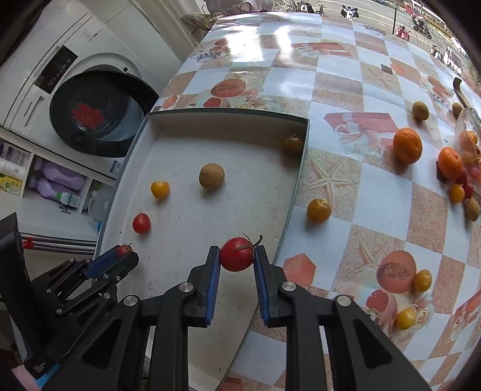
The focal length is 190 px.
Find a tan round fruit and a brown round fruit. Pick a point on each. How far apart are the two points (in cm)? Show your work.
Tan round fruit: pixel (211, 177), depth ≈ 16.9 cm
Brown round fruit: pixel (293, 144), depth ≈ 15.4 cm
Difference in the image plane ≈ 8.0 cm
Depth difference = 16.9 − 15.4 = 1.5 cm
Total distance = √(difference in the image plane² + depth difference²) = √(8.0² + 1.5²) = 8.1 cm
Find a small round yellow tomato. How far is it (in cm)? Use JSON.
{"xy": [161, 189], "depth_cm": 19.1}
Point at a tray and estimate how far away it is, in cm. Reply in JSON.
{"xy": [174, 143], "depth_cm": 22.3}
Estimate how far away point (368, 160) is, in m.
0.146
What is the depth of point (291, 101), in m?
0.186
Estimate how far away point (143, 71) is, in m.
0.672
